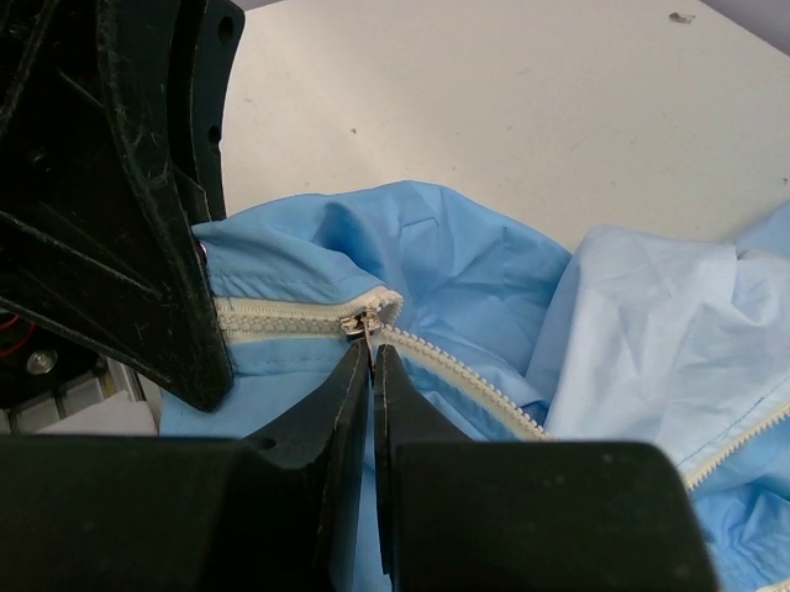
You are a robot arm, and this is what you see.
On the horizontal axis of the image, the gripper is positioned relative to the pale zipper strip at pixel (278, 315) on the right.
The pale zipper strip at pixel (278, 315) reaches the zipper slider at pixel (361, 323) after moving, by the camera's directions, 2.5 centimeters to the right, 0.3 centimeters down and 0.6 centimeters forward.
